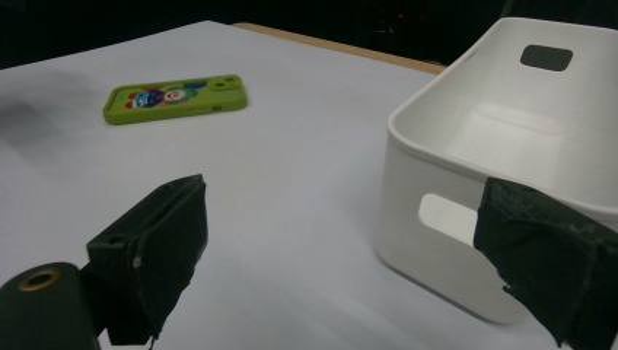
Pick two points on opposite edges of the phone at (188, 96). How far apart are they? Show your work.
Physical size ≈ 14.9 cm
Endpoints: (106, 107), (243, 89)
Size in pixels = √((243 − 106)² + (107 − 89)²) = 138 px
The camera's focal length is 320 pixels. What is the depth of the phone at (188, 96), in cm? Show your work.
Depth = focal length × physical size ÷ size in pixels = 320 × 14.9 ÷ 138 = 34.6 cm
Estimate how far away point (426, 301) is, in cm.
17.9
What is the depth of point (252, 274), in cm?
19.5
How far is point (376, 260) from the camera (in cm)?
20.0
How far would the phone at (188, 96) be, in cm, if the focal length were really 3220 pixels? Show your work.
Depth = focal length × physical size ÷ size in pixels = 3220 × 14.9 ÷ 138 = 347.7 cm
